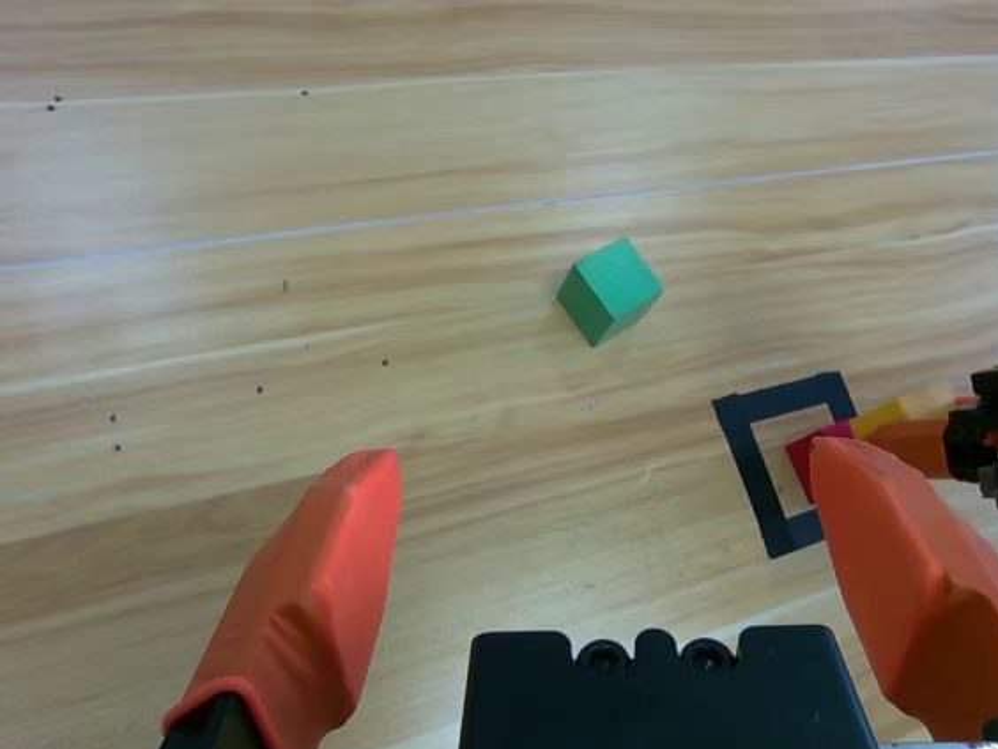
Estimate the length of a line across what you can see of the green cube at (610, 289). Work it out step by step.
Physical size: about 5.6 cm
Endpoints: (570, 318), (646, 264)
Size in the image = sqrt((646 - 570)^2 + (318 - 264)^2) = 93 px
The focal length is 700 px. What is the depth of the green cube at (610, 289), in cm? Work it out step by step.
Distance = focal length * physical size / size in the image = 700 * 5.6 / 93 = 42.2 cm
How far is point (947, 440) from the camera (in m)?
0.336
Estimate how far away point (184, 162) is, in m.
0.395
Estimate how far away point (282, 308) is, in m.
0.384
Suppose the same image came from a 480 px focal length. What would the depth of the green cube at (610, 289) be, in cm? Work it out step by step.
Distance = focal length * physical size / size in the image = 480 * 5.6 / 93 = 28.9 cm
